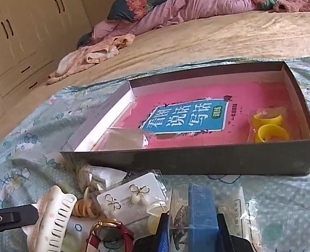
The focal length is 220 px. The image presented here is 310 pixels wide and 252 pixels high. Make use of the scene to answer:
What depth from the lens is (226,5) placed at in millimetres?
1264

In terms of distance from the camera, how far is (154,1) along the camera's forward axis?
4.460 feet

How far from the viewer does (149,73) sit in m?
0.549

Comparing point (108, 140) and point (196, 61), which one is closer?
point (108, 140)

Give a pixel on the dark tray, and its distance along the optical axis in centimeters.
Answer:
(230, 160), 18.9 centimeters

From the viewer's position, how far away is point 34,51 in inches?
83.60

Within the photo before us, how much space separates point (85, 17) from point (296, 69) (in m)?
3.031

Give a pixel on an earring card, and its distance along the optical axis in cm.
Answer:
(133, 199), 19.9 cm

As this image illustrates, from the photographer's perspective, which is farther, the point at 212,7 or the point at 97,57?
the point at 212,7

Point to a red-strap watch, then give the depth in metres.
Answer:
(107, 235), 0.194 metres

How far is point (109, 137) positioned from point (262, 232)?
23.3 centimetres

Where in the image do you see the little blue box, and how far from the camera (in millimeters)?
(199, 223), 99 millimeters

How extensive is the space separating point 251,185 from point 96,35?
4.892ft

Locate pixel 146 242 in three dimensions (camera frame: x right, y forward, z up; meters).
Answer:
(-0.005, 0.088, -0.050)

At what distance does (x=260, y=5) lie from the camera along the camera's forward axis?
1209 millimetres

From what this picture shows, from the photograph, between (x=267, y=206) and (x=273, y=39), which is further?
(x=273, y=39)

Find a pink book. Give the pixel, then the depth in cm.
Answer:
(190, 120), 29.9 cm

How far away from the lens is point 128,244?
0.175 metres

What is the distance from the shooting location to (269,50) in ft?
1.611

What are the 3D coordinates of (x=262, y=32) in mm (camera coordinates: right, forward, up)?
(349, 653, 339)

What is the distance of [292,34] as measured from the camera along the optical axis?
1.941 feet

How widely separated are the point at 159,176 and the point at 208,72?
23.0cm
